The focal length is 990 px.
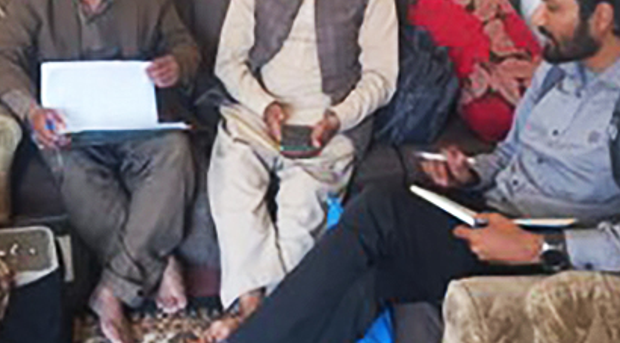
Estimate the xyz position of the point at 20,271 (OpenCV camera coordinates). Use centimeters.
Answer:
(-65, 23, 218)

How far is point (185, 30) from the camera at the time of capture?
2.75 meters

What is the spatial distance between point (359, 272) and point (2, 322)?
2.68 ft

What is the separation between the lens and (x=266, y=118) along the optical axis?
8.41 ft

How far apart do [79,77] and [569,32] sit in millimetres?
1232

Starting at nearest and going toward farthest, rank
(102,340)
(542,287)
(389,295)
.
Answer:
(542,287) → (389,295) → (102,340)

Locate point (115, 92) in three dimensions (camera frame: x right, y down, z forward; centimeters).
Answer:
(-50, -20, 254)

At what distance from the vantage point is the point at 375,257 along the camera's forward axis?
2.07 meters

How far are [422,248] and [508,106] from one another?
0.78m

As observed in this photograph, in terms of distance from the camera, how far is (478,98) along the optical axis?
2.74 metres

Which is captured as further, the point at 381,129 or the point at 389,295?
the point at 381,129

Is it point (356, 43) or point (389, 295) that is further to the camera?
point (356, 43)

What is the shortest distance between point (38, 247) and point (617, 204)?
1256mm

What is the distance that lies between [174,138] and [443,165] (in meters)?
0.70

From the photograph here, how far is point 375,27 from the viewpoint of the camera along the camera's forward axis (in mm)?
2659

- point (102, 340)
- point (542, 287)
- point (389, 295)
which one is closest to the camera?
point (542, 287)

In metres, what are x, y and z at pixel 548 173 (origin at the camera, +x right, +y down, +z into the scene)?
(0.49, 0.00, 2.11)

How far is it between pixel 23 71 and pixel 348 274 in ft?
3.57

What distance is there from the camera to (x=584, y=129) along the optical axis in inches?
80.0

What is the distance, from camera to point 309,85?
2653 millimetres

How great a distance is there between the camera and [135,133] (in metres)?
2.50

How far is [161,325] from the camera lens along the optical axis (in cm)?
256

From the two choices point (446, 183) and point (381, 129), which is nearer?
point (446, 183)
